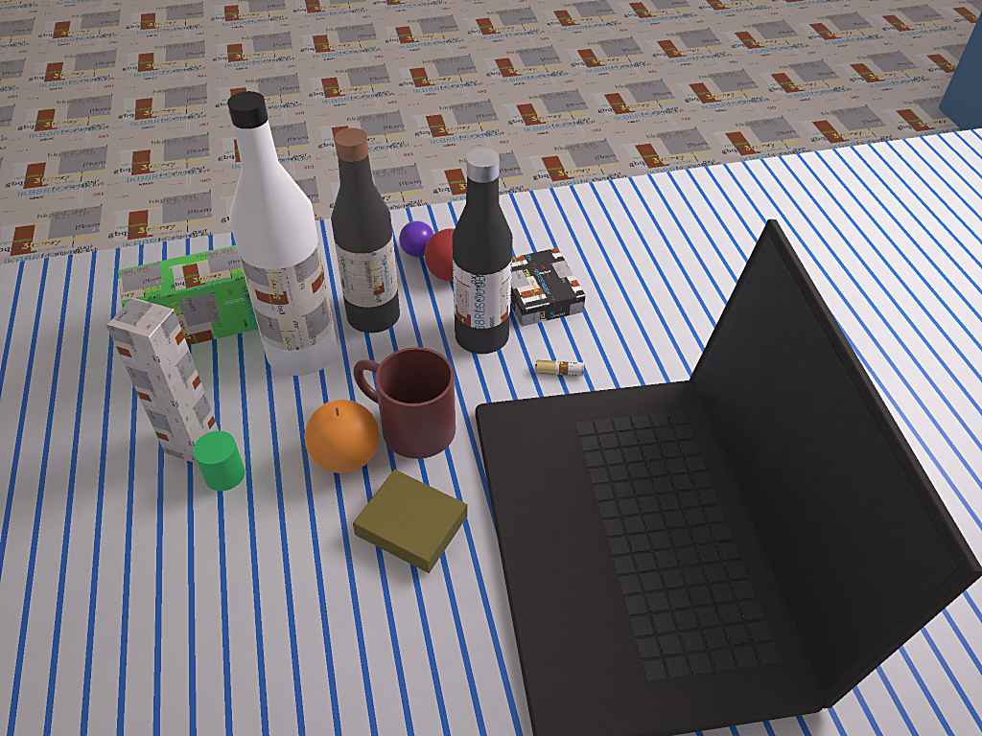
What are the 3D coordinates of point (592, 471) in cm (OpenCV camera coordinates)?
(9.6, 9.9, 81.7)

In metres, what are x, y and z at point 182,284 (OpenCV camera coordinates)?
(-0.318, -0.087, 0.890)

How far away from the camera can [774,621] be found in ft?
2.360

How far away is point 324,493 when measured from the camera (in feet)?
2.668

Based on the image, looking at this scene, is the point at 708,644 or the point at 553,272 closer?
the point at 708,644

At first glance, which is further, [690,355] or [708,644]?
[690,355]

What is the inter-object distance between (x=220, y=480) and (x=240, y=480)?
0.074 ft

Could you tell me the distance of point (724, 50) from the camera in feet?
8.960

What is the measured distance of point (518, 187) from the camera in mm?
2243

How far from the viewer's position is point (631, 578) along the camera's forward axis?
74.3cm

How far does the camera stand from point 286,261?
795 mm

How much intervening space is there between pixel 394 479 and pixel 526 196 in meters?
0.476

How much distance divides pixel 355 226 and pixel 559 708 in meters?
0.478

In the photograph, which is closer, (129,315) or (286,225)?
(129,315)

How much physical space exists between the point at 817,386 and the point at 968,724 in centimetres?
29.0

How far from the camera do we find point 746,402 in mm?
783

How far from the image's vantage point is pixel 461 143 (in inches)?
93.45
